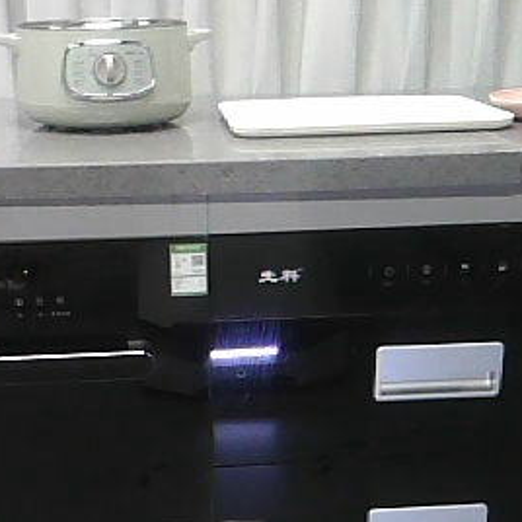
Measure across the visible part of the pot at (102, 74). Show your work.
Actual size: about 23.4 cm
Edge pixels: (16, 74), (189, 74)
Size in the image = 189 - 16 = 173 px
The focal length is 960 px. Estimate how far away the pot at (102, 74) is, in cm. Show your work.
Depth = focal length * actual size / size in the image = 960 * 23.4 / 173 = 129.8 cm
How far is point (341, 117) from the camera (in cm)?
133.5
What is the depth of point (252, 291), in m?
1.18
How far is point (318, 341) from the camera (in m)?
1.21
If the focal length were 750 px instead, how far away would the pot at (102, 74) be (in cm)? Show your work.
Depth = focal length * actual size / size in the image = 750 * 23.4 / 173 = 101.4 cm
